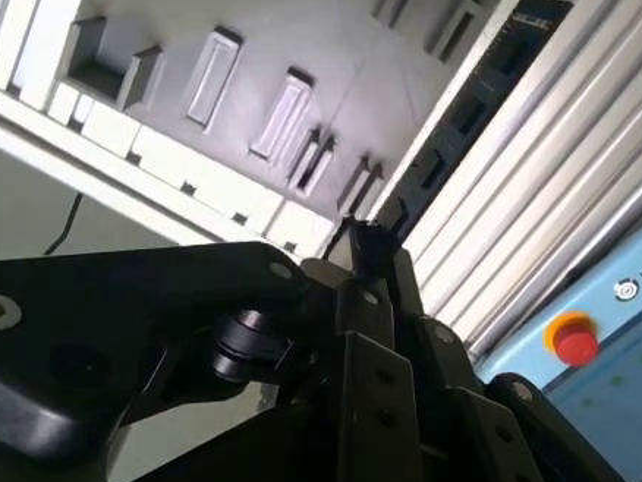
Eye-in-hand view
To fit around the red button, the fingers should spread 2.8 cm.
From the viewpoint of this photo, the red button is 39.3 cm away.
